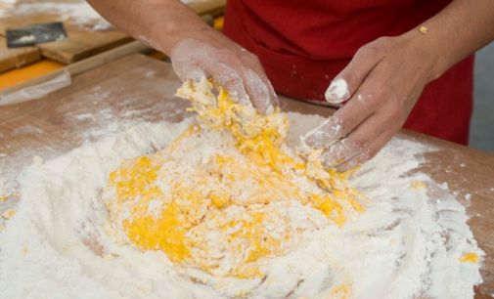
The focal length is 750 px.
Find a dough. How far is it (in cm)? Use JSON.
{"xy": [226, 191], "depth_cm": 91.3}
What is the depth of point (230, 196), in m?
0.91
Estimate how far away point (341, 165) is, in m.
0.96
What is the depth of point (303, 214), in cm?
91.5
